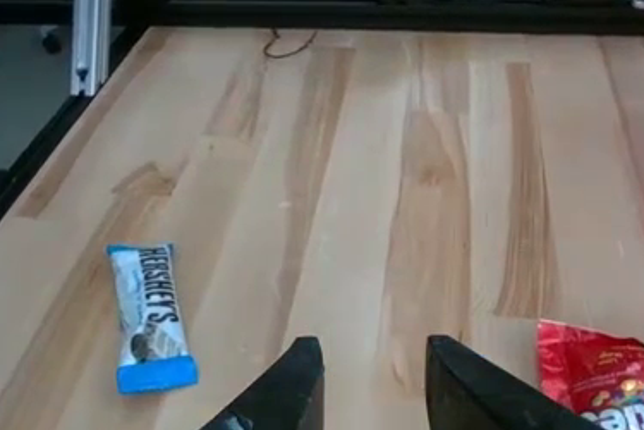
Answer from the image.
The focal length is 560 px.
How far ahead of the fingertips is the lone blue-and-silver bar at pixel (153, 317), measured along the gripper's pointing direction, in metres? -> ~0.139 m
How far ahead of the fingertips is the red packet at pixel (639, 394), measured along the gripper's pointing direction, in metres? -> ~0.092 m
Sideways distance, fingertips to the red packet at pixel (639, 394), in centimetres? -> 11.0 cm to the right
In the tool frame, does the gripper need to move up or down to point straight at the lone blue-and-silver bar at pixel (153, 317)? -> Down
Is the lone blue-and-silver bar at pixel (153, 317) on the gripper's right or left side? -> Left
